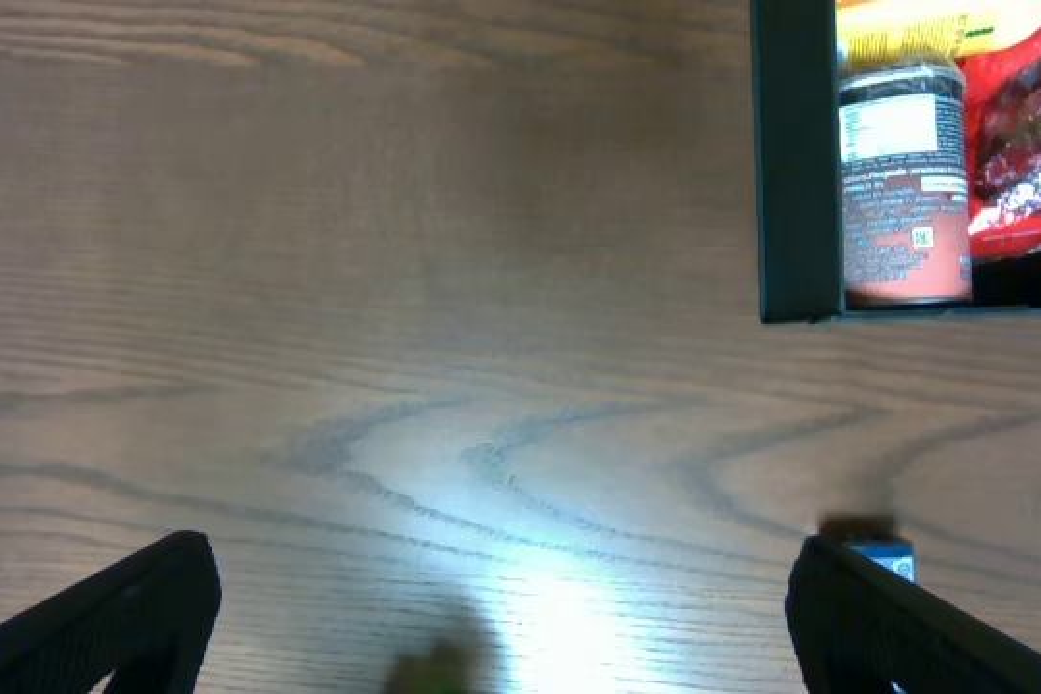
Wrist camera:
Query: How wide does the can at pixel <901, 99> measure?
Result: About 5.1 centimetres, judging by the image.
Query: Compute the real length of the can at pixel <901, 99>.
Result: Around 10.3 centimetres, longest side.
